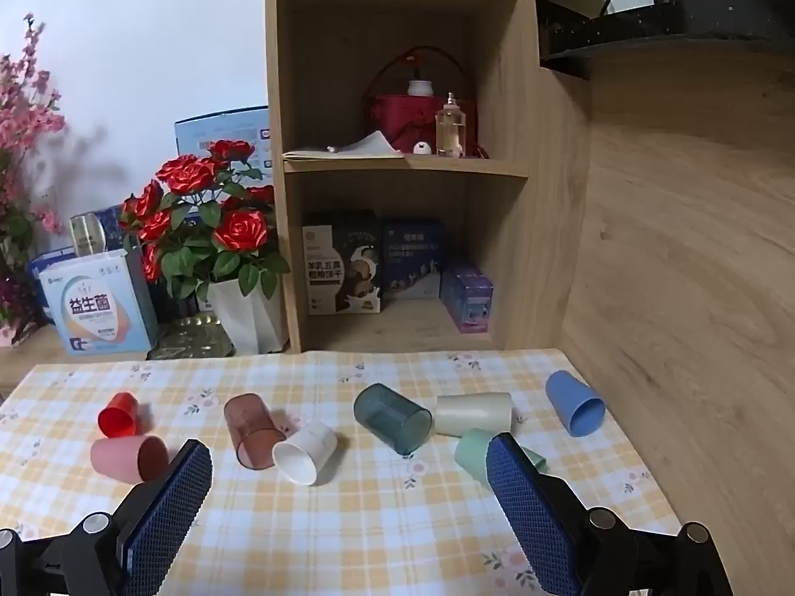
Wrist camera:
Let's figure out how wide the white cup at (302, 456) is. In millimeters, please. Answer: approx. 55 mm
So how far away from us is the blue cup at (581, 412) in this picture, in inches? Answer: approx. 19.7 in
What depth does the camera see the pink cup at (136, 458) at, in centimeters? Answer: approx. 40.0 cm
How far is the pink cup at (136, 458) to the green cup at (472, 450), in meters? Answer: approx. 0.414 m
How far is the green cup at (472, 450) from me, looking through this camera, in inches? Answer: approx. 17.1 in
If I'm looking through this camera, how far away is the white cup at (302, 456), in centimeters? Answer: approx. 45.6 cm
